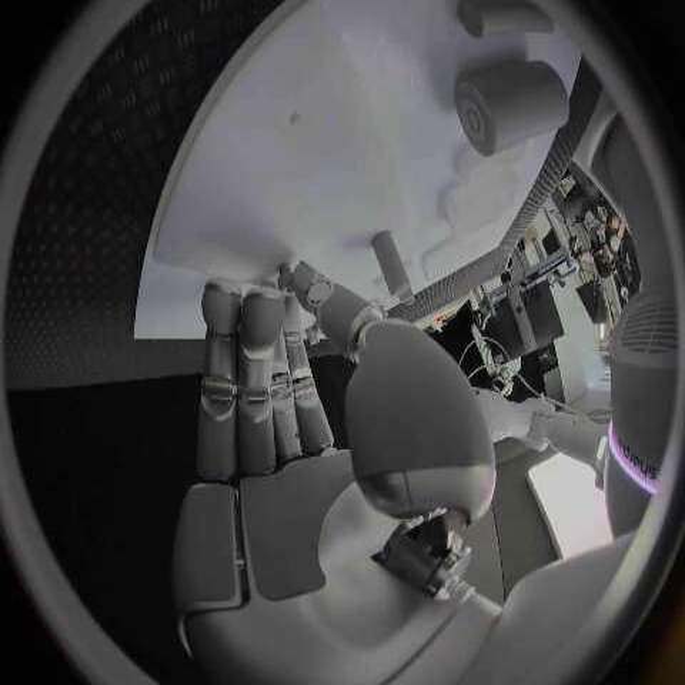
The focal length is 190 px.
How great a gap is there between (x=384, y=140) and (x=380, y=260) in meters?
0.064

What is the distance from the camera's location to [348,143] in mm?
65

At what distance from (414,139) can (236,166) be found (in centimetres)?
8.7

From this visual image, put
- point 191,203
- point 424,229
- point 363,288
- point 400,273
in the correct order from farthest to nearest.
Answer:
1. point 363,288
2. point 424,229
3. point 400,273
4. point 191,203

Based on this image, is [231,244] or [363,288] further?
[363,288]

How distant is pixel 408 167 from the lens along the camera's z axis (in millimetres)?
90

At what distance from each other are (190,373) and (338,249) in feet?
0.980

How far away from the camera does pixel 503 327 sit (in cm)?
97.4

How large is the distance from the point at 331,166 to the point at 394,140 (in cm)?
3.5

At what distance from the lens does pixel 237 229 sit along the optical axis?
7.8cm

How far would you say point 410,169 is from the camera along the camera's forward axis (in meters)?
0.092

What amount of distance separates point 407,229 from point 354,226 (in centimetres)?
6.5

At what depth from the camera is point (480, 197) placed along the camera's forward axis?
132mm

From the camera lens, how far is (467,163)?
95 mm

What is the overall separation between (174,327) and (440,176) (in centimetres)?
24.0

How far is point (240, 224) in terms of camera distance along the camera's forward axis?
0.077 m

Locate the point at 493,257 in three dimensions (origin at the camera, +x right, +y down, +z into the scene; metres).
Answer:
(0.366, -0.158, 0.345)

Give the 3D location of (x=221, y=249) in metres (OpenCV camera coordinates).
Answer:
(-0.060, -0.038, 0.083)

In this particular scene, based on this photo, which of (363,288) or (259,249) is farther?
(363,288)

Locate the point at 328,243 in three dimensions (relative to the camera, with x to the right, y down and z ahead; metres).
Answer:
(-0.006, -0.052, 0.119)

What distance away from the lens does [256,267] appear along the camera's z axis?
0.107m

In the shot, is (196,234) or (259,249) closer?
(196,234)

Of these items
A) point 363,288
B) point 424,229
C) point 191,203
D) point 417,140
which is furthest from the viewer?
point 363,288
